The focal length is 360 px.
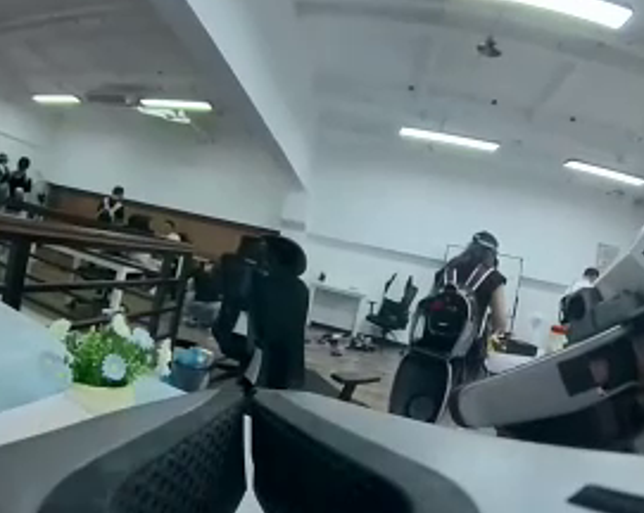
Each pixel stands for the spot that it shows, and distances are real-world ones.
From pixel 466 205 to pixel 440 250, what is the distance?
814mm

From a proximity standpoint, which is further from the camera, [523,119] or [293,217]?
[293,217]

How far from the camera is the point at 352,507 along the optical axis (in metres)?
0.07

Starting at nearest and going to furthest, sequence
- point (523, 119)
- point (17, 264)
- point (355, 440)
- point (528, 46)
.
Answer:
point (355, 440) < point (17, 264) < point (528, 46) < point (523, 119)

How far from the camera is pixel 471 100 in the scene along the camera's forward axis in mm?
4284

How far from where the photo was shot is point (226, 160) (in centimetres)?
528.4

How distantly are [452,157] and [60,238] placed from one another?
555.2 cm

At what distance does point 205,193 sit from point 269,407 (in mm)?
5552

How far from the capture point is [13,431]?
0.28 m

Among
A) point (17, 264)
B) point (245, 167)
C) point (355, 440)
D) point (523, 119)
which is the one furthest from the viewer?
point (245, 167)

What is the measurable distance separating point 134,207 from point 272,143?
2971 millimetres

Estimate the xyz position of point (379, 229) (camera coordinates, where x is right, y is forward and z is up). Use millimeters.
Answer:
(869, 5510, 406)

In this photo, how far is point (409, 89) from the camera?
14.003ft

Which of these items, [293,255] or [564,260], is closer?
[293,255]

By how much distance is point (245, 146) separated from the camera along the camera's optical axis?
528.5cm

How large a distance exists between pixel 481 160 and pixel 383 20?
3149 mm

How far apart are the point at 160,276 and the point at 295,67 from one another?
2.67 m

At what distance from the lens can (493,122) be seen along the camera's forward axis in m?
4.67

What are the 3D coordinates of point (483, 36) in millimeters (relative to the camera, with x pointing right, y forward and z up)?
(1653, 3086, 2067)

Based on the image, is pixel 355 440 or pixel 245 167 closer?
pixel 355 440

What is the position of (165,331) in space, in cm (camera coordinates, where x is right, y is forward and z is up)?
(-103.2, 225.0, -52.4)

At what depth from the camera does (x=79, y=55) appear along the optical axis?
3988 mm

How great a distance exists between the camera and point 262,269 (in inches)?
62.90
